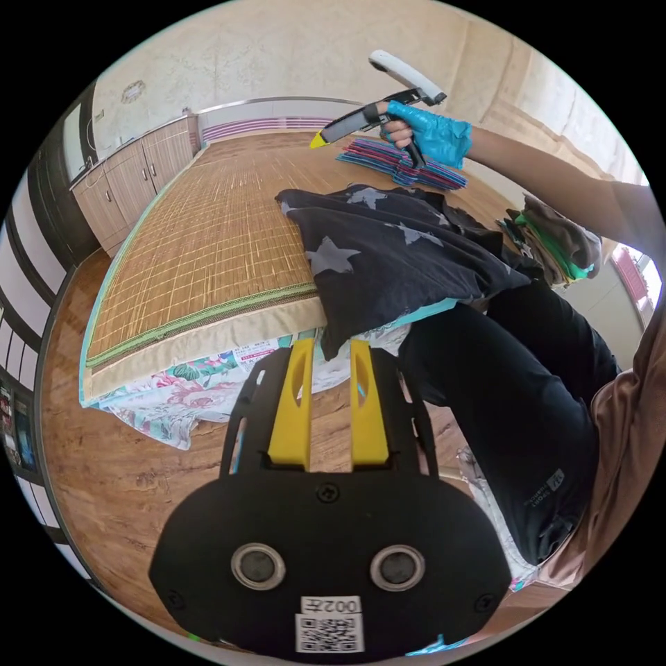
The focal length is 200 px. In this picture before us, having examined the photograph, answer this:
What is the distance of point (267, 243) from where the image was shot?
0.27 m

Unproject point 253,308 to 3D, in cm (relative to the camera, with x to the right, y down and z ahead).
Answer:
(-9.4, -3.5, 21.0)

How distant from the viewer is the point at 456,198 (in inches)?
22.84

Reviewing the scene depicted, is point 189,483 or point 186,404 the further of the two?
point 189,483

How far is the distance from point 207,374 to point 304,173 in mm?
606

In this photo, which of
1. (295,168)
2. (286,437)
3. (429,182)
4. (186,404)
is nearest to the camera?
(286,437)

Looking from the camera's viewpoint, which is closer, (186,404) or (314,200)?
(186,404)

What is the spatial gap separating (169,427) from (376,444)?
48.6cm

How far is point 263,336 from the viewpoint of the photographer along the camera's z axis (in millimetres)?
204

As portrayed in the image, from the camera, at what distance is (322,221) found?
0.839 ft

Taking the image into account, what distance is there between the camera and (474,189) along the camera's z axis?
2.634 ft

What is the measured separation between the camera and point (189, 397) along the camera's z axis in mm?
218

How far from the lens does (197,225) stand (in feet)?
0.97

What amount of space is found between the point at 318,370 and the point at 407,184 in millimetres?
645

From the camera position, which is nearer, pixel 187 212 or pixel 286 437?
pixel 286 437

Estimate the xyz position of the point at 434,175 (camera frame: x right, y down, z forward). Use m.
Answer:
(0.363, -0.600, 0.519)

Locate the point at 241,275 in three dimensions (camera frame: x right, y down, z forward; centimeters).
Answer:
(-12.5, -8.4, 23.4)

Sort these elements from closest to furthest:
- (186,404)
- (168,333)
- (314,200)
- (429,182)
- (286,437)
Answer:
(286,437) → (168,333) → (186,404) → (314,200) → (429,182)

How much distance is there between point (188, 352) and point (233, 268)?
5.04 inches

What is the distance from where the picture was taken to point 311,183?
42.2cm

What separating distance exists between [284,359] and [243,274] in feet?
0.62

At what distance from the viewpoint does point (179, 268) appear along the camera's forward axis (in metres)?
0.23

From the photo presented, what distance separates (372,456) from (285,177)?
64.3 centimetres
